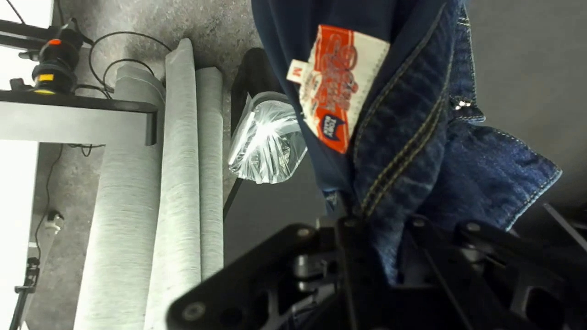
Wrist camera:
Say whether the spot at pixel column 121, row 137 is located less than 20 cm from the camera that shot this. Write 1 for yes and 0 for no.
0
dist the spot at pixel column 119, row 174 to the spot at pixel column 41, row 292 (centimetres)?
231.1 cm
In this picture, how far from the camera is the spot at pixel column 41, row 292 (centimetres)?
260.2 cm
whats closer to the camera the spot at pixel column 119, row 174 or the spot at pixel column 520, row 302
the spot at pixel column 520, row 302
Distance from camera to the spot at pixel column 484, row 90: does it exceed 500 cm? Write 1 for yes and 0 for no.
0
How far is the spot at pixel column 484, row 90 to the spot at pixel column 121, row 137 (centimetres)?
240.9 cm
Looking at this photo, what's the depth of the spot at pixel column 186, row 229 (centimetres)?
81.5 cm
